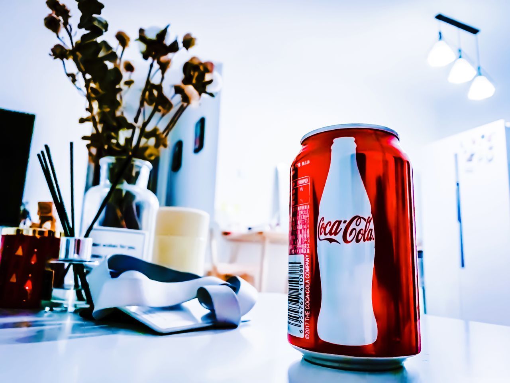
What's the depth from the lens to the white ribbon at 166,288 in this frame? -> roughly 15.8 in
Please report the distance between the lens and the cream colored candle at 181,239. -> roughly 22.0 in
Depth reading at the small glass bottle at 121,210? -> roughly 20.6 in
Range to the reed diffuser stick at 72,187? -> roughly 17.8 in
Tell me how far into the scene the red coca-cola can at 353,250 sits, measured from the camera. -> roughly 11.5 in
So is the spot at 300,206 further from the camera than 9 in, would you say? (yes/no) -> yes
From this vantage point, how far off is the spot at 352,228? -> roughly 11.5 in
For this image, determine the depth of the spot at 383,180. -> roughly 11.8 in
